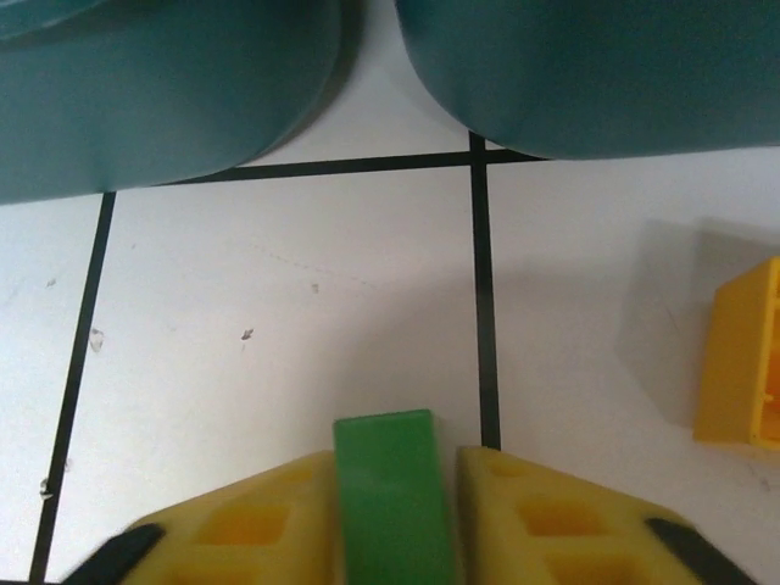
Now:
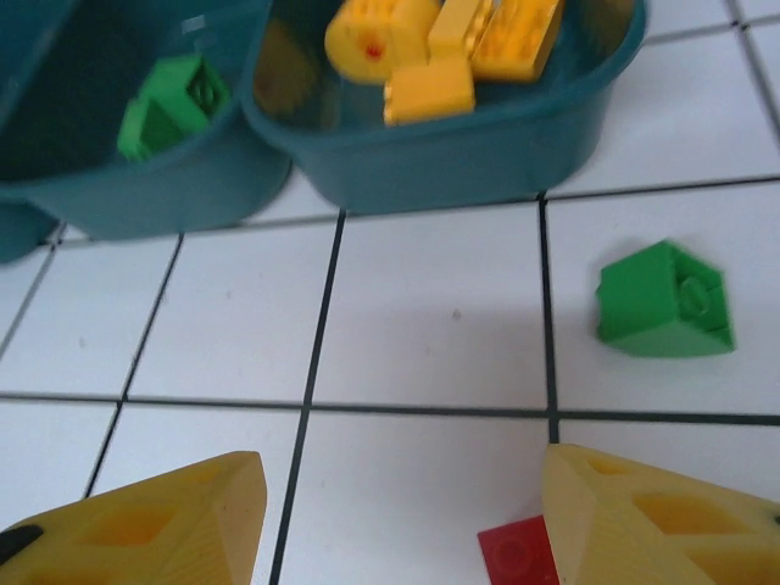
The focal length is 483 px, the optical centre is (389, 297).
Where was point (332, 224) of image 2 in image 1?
[459, 174]
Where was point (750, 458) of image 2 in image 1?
out of view
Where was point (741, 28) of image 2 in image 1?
out of view
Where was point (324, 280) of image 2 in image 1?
[473, 308]
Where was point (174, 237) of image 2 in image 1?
[92, 192]
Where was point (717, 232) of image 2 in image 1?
out of view
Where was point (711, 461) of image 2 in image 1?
out of view
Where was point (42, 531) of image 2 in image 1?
on the gripper
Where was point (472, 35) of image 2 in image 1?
out of view
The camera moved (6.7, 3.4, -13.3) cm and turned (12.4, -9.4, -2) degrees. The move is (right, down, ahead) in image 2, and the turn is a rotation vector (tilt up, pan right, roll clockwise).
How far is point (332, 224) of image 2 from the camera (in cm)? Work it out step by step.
Match in image 1: (459, 174)
Lens distortion: small
Corrected for the turn = (459, 174) rotated by (-12.4, 9.4, 2) degrees = (542, 283)
Shift in x = 542 - 332 = 210 px
Pixels from centre = 542 - 389 = 153 px
Depth = (focal length · move right - pixels from centre · move ahead) / shift = (483 · 6.7 - 153 · (-13.3)) / 210 = (3236.1 - (-2034.9)) / 210 = 5271 / 210 = 25.1 cm
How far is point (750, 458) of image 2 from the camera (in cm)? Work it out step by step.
Match in image 1: out of view, so can't triangulate
Estimated depth ≈ 15.3 cm
